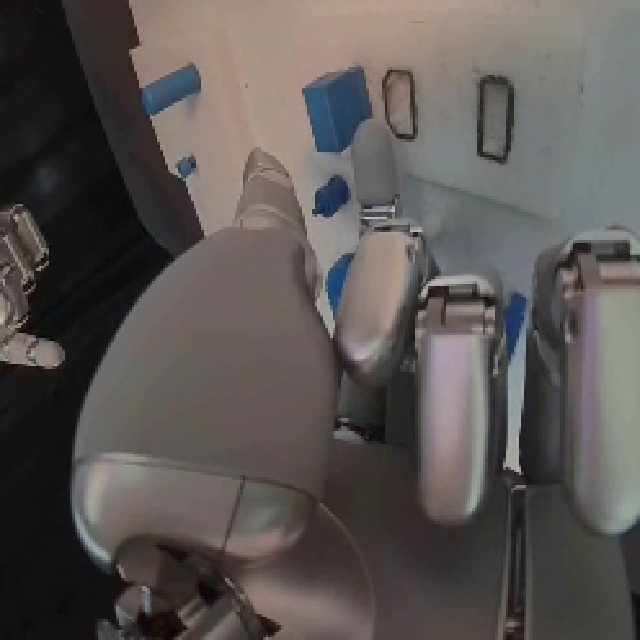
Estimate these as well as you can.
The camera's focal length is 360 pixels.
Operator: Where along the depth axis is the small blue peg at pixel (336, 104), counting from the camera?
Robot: 120 millimetres
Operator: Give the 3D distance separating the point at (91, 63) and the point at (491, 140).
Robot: 542 millimetres
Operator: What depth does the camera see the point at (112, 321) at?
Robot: 977 millimetres
